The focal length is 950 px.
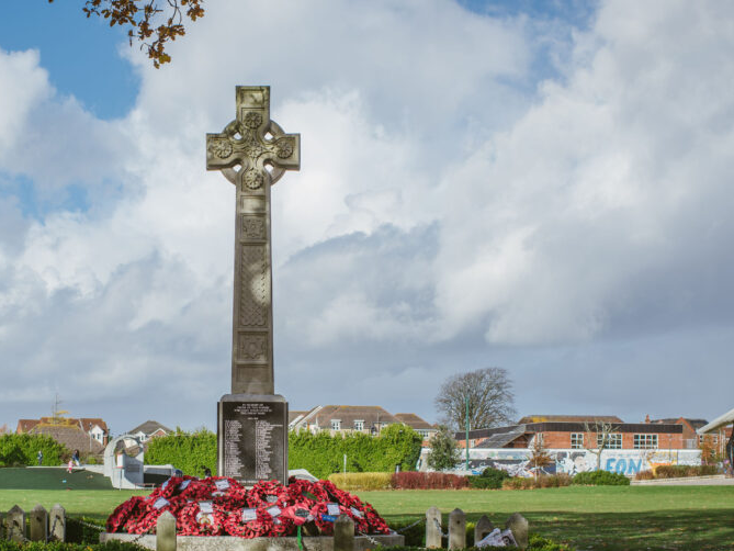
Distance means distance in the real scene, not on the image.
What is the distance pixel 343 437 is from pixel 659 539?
148 ft

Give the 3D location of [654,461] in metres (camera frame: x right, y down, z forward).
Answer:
(21.78, 14.26, 74.22)

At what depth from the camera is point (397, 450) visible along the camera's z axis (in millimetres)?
62780

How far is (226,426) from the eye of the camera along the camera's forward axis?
48.6ft

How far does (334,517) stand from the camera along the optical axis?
1268 cm

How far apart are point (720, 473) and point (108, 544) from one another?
61.4 metres

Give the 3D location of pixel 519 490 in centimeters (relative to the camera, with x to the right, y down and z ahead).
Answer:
(808, 1147, 5104)

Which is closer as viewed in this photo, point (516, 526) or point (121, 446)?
point (516, 526)

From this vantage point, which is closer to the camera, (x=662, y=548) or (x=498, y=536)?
(x=498, y=536)

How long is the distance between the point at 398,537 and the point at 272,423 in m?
2.90

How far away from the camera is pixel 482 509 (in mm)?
29569

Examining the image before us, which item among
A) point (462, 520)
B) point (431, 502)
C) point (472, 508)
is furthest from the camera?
point (431, 502)

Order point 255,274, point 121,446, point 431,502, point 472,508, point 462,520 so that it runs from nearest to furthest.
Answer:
point 462,520
point 255,274
point 472,508
point 431,502
point 121,446

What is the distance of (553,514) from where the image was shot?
27.6 meters

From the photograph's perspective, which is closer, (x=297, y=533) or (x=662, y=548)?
(x=297, y=533)

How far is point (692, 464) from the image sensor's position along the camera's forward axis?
7064 cm

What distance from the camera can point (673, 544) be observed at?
17622mm

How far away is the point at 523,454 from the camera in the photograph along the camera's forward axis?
7964 centimetres

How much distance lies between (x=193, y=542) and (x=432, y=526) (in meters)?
3.25

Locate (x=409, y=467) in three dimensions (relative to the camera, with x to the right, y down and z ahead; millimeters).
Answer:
(2833, 12845, 63431)

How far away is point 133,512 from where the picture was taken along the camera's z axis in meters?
13.2

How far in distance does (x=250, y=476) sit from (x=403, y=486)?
3841 cm

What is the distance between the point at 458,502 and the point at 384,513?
965 centimetres
